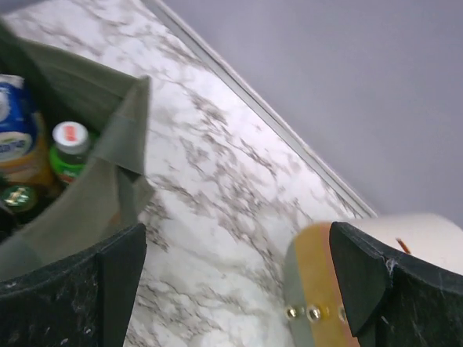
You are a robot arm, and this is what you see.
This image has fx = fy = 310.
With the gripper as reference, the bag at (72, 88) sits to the left.
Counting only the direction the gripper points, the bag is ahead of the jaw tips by nineteen centimetres.
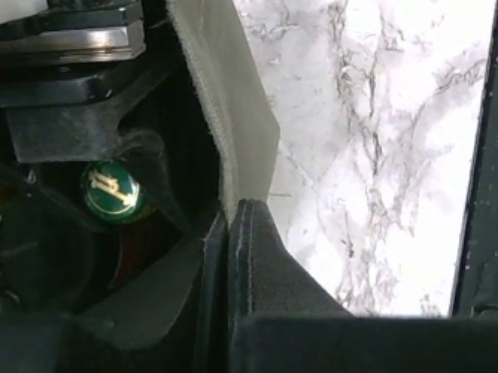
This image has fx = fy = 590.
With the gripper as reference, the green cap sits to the left.
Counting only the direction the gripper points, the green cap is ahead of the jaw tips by three centimetres.
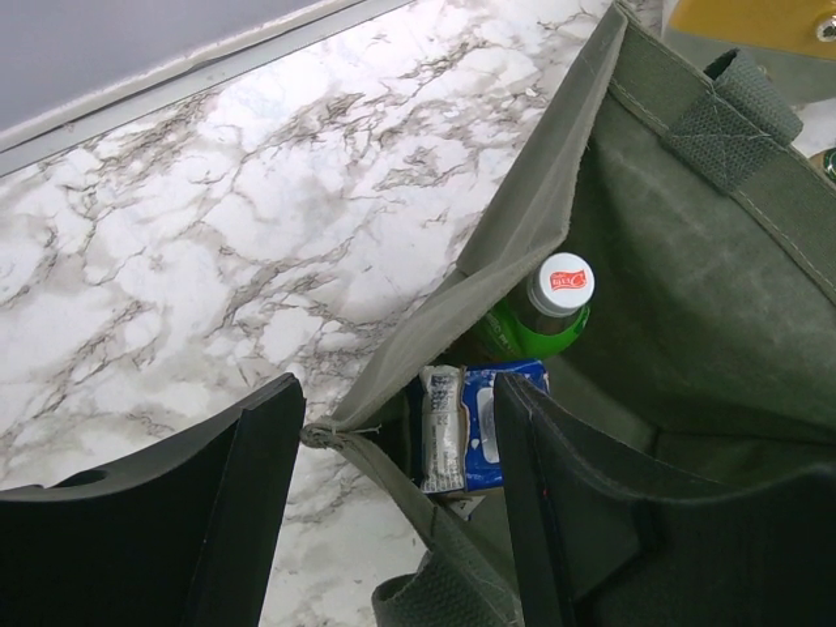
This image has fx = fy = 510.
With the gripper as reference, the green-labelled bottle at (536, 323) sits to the right.
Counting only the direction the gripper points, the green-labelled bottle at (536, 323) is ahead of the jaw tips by ten centimetres.
